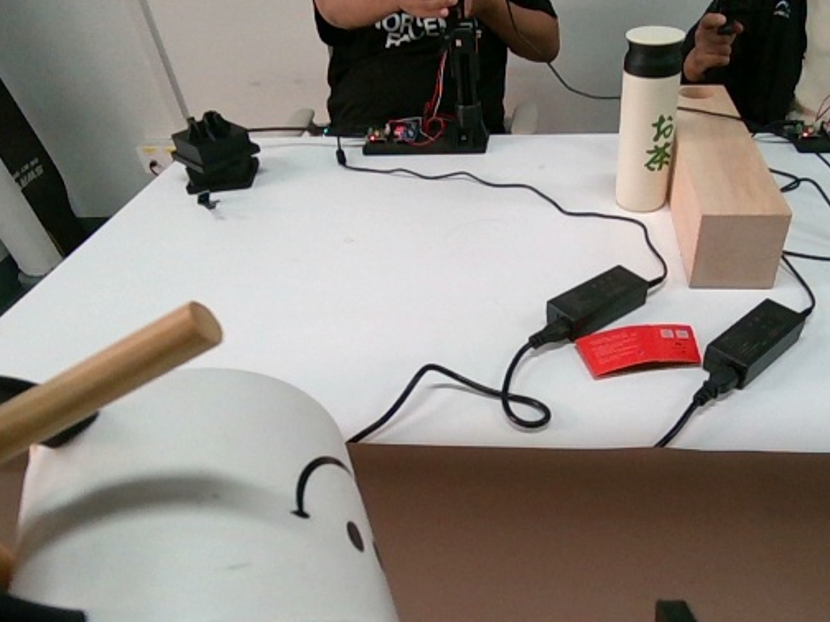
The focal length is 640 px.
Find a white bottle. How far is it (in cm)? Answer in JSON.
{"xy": [654, 61], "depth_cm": 72.9}
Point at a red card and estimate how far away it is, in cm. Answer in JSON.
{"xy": [654, 344], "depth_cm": 63.1}
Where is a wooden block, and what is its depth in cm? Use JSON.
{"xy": [730, 213], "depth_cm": 66.1}
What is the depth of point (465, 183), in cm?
93.8
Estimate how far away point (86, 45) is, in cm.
192.4
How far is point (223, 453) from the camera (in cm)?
15.7
